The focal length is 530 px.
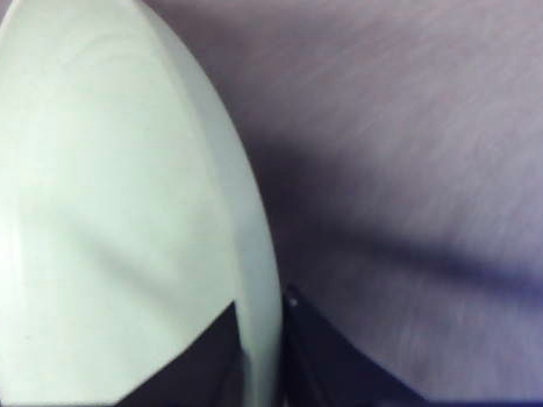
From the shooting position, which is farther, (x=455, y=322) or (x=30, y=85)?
(x=30, y=85)

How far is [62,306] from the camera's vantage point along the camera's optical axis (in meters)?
0.211

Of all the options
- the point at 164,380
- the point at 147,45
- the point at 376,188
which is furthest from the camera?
the point at 376,188

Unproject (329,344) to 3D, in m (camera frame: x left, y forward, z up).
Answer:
(-0.010, 0.088, -0.023)

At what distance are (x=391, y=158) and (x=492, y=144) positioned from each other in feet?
0.102

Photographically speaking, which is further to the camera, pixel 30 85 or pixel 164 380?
pixel 30 85

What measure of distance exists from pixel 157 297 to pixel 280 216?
0.052m

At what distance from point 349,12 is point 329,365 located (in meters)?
0.139

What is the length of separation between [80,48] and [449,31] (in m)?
0.122

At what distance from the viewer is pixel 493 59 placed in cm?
16.7

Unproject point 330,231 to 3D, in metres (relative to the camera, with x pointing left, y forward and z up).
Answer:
(-0.021, 0.186, -0.010)

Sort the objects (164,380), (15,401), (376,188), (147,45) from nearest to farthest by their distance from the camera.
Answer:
(164,380) → (147,45) → (376,188) → (15,401)

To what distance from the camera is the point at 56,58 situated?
0.185 metres

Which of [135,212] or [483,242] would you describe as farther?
[135,212]

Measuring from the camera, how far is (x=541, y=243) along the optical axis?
16.0 centimetres

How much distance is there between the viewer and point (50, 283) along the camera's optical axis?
0.214 metres

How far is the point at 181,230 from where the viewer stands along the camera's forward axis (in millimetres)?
175

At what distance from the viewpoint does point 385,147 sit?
178 millimetres

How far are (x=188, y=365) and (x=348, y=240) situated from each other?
109 mm

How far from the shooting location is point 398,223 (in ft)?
0.575

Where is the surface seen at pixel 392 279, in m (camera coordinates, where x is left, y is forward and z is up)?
(-0.040, 0.176, -0.025)

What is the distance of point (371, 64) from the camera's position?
18.0cm

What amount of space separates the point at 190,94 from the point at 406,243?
100 mm
